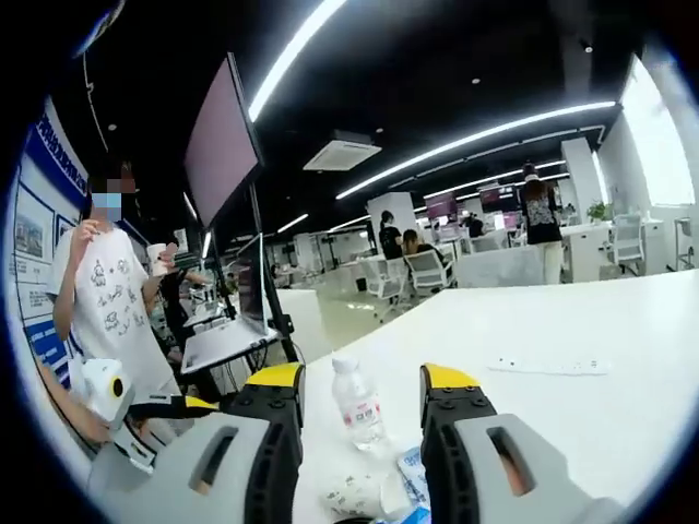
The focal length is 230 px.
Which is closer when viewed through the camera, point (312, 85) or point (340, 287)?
point (312, 85)

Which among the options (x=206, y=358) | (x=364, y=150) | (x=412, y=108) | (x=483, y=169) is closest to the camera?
(x=206, y=358)

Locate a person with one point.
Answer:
(103, 294)

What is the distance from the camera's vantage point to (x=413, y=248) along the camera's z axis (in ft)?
9.86

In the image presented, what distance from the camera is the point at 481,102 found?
232.6cm

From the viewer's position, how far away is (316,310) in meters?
2.10

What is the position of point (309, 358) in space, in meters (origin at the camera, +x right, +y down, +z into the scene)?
(-0.482, 0.880, 2.014)

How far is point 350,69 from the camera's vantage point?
5.291 feet

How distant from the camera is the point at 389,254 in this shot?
11.693ft

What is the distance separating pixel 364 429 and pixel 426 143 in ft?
14.25

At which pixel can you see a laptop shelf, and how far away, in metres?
(224, 341), 0.532 metres

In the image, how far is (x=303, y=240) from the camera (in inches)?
202.76

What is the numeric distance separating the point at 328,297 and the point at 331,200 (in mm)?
2251

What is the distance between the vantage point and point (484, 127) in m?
3.04

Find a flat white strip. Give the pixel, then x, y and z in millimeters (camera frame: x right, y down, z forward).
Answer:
[546, 366], at (382, 207, 322)

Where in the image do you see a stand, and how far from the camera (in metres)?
[256,207], 0.649 metres

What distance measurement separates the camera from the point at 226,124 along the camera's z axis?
39.7 cm

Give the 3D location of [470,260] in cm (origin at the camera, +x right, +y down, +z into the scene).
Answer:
(56.9, -2.8, 110.1)

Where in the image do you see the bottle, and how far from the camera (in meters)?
(357, 406), 0.265 meters

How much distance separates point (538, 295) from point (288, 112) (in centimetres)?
278.4

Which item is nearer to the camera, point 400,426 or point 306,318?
point 400,426

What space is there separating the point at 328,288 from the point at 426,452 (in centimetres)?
516.6
